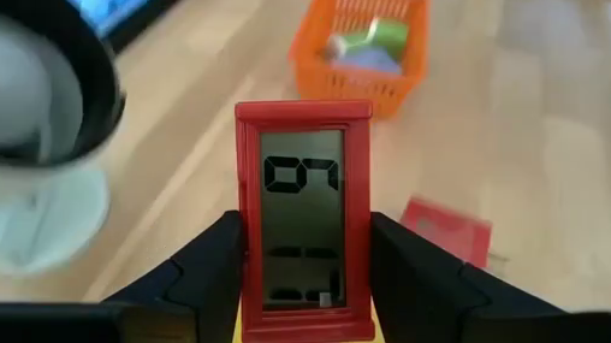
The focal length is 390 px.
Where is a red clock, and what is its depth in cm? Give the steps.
Pixel: (301, 137)
Edges: (303, 101), (306, 342)
Size in pixels = sqrt((306 - 303)^2 + (342 - 101)^2) = 241 px
True size ≈ 6.1 cm
Distance = focal length * true size / size in pixels = 390 * 6.1 / 241 = 9.9 cm
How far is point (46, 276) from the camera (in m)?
0.269
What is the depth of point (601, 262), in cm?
27.4
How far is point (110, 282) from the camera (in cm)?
26.7
